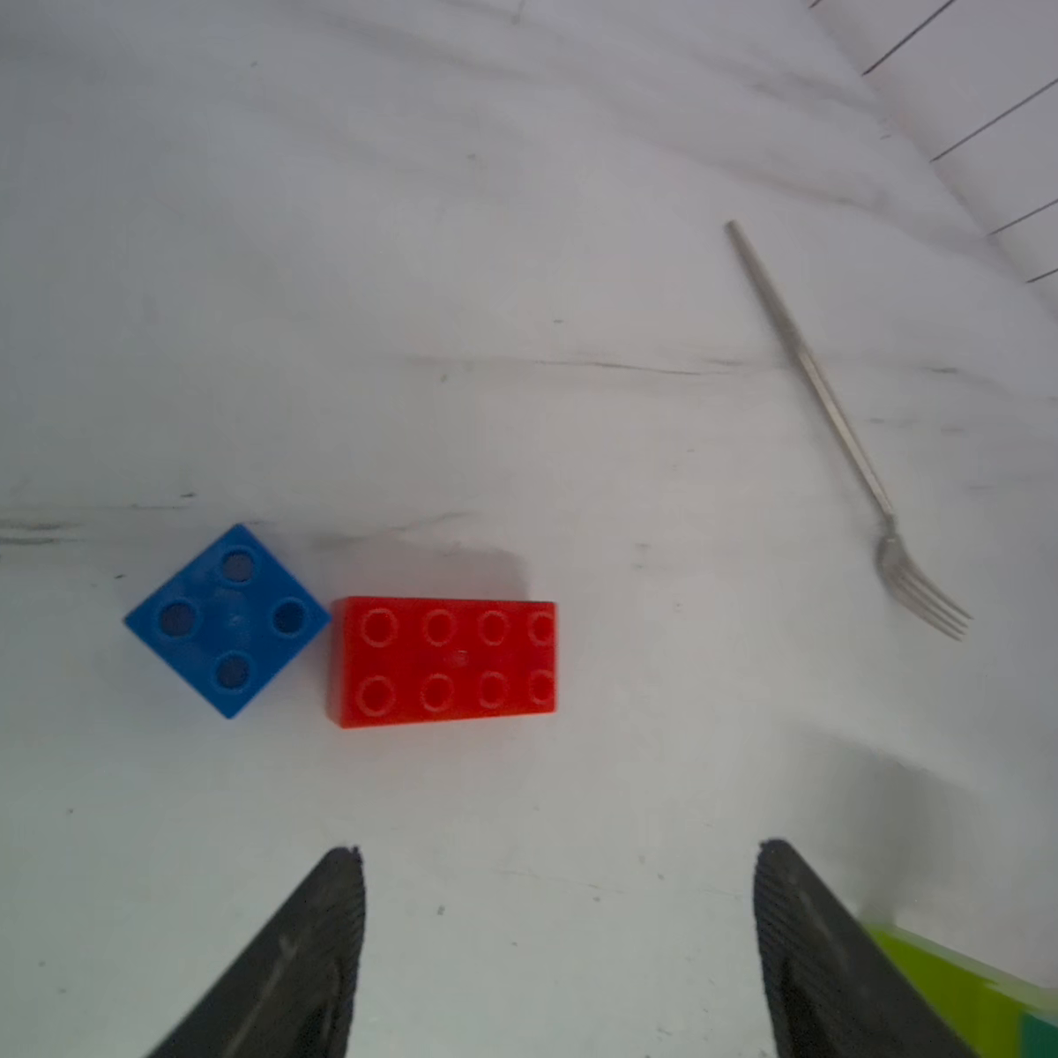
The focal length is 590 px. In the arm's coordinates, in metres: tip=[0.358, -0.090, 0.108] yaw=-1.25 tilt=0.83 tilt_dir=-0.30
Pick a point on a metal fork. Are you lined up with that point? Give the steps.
Metal fork: at (914, 589)
Where the gripper would land, going straight down: (379, 770)
Offset right in the image ≈ 0.291 m
Offset up in the image ≈ 0.061 m
Image right, in the arm's axes = (cos(yaw), sin(yaw)) = (cos(-1.25), sin(-1.25)) = (0.315, -0.949)
Image up, in the arm's axes = (-sin(yaw), cos(yaw)) = (0.949, 0.315)
Move = offset right × image right + offset up × image up = 0.291 × (0.315, -0.949) + 0.061 × (0.949, 0.315) = (0.150, -0.257) m
Target = tip + move = (0.358, -0.090) + (0.150, -0.257) = (0.508, -0.347) m
Distance to move = √(0.150² + (-0.257)²) = 0.298 m
Lined up (within 0.02 m)? 0.298 ≥ 0.02, so no
